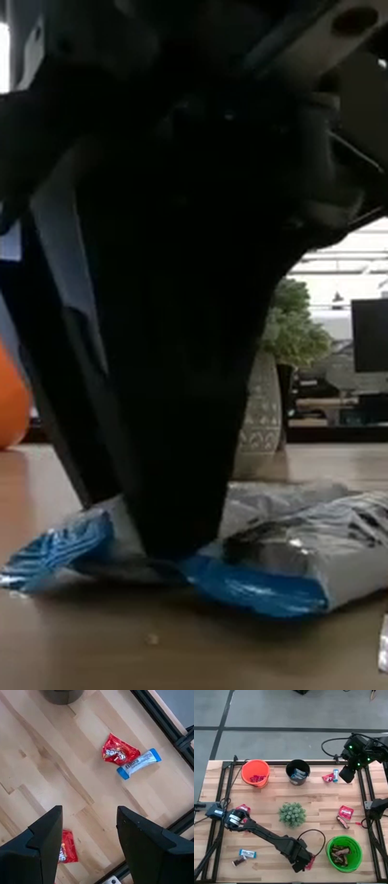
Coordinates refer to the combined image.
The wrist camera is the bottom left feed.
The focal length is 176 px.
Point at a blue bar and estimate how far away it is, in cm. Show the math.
Pixel: (138, 763)
Endpoints: (119, 774), (157, 753)
Apparent span = √((157 − 119)² + (774 − 753)²) = 43 px
True span ≈ 9.4 cm
Distance from the camera = focal length × true span / apparent span = 176 × 9.4 / 43 = 38.5 cm
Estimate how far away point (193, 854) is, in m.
0.05
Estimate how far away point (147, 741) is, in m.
0.39
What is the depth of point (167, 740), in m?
0.39
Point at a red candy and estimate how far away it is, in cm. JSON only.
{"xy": [118, 749], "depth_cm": 37.8}
